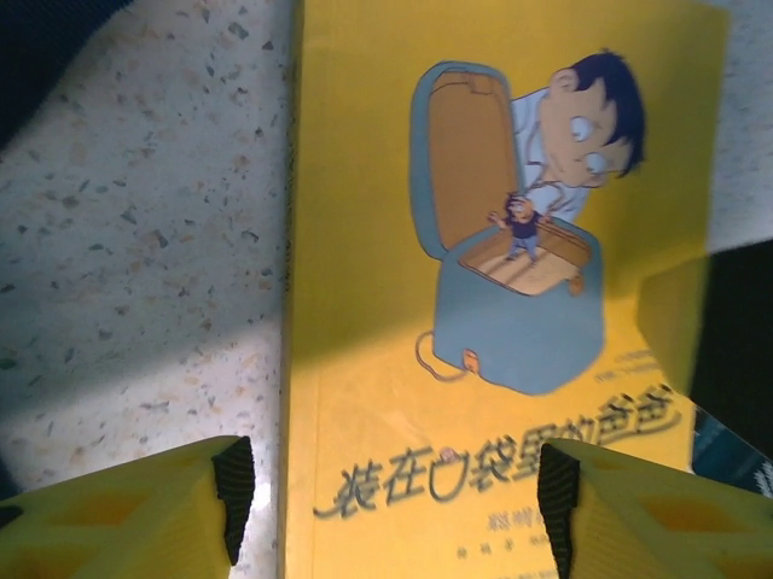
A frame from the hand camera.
I'm the arm. In my wrist camera, how far is the book at (503, 157) above or below where I'm pointing? Give it in centimetres.
4.5 up

What lateral offset separates the book at (503, 157) from the gripper's fingertips? Give it in centimetres.
3.2 right

How far does the camera sit from the book at (503, 157)? Give it in centimetres. Leave out the unit.
13.8

